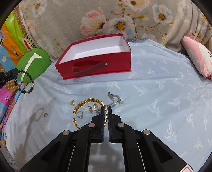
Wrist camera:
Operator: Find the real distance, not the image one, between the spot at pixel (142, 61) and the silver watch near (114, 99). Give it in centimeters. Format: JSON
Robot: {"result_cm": 26.5}
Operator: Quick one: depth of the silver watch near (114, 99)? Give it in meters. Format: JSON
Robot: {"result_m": 0.236}
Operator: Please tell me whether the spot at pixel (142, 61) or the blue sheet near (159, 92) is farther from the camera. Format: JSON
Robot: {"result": "spot at pixel (142, 61)"}
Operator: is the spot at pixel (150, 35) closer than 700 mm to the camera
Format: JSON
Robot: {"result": true}
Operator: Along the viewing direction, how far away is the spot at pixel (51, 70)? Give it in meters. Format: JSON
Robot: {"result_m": 0.474}
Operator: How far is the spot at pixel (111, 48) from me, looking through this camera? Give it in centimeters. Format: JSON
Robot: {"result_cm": 46.4}
